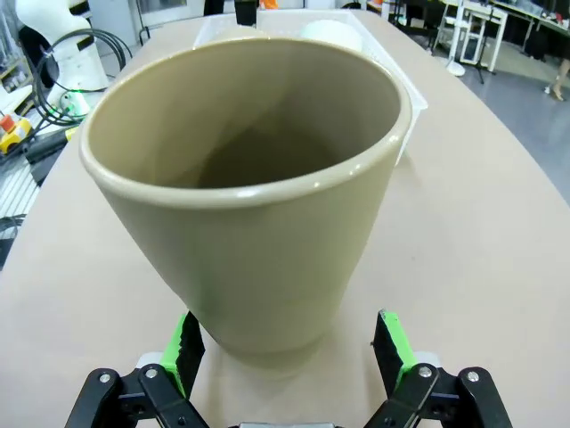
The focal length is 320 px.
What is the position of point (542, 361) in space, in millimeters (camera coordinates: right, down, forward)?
(184, 98, 164)

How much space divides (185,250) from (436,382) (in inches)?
3.38

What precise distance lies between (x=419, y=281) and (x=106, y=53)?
4.442 metres

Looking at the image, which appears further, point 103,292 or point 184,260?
point 103,292

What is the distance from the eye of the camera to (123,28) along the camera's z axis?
300.8 centimetres

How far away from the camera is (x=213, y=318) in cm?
11.7

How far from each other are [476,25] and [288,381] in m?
3.400

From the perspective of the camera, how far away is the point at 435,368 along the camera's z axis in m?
0.092

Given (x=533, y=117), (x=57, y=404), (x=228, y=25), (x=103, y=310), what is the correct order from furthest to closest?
(x=533, y=117), (x=228, y=25), (x=103, y=310), (x=57, y=404)

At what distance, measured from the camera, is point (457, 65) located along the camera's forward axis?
2.426 meters

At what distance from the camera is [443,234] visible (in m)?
0.242

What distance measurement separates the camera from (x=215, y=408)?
6.49 inches

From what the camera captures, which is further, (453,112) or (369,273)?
(453,112)

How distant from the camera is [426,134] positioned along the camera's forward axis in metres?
0.334

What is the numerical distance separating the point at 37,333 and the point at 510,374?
0.346 meters

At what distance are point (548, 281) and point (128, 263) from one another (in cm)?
34.5

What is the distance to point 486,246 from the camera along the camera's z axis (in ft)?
0.760

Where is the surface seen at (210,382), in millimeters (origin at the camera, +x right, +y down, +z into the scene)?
(-45, 94, 175)

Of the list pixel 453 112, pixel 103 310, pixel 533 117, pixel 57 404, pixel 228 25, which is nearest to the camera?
pixel 57 404

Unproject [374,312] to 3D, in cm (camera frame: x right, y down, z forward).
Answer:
(5.8, 5.8, 20.3)

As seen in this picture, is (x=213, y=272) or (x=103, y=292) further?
(x=103, y=292)

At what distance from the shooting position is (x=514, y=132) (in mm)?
1842
